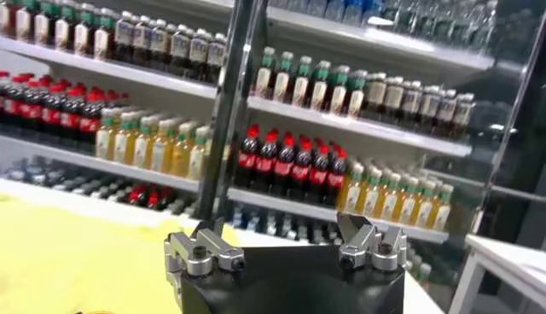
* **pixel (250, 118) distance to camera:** 1331 millimetres
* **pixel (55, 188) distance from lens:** 1095 millimetres
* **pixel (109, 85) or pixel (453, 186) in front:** pixel (453, 186)
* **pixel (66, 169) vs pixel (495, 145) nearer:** pixel (495, 145)
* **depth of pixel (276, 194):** 1112 millimetres
